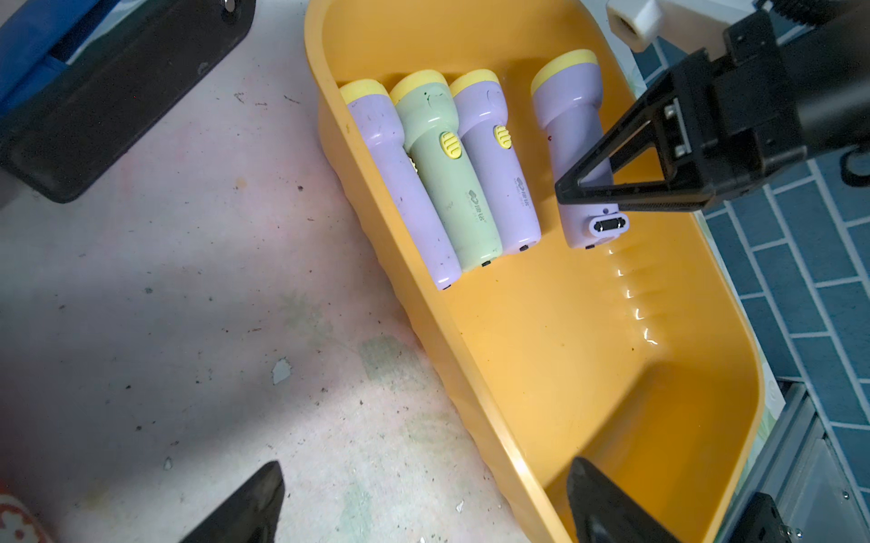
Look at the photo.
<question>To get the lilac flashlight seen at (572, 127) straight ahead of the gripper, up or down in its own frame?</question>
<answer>up</answer>
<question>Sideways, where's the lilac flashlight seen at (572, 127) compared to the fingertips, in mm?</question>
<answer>106 right</answer>
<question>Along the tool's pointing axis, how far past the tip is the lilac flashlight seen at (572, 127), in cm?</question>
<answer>18.4</answer>
